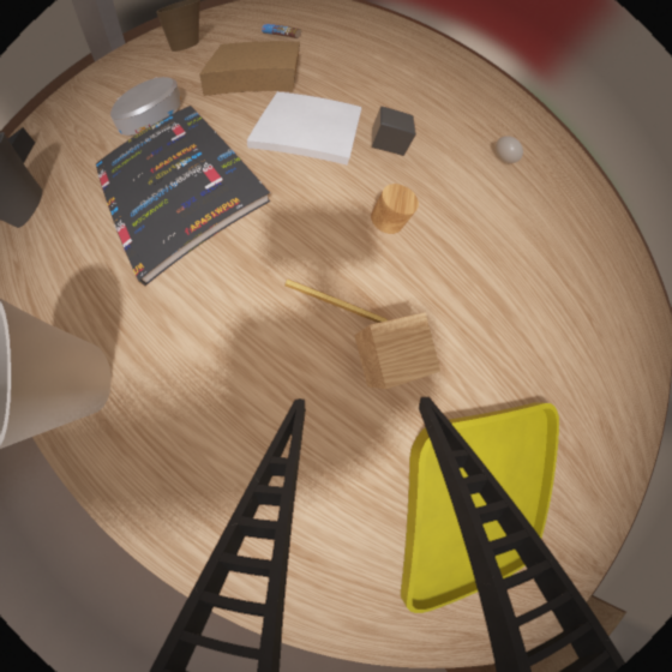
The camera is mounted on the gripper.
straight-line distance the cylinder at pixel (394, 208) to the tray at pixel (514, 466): 252 millimetres
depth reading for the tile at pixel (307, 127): 207 millimetres
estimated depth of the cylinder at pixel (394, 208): 181 millimetres
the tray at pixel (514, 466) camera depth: 199 millimetres
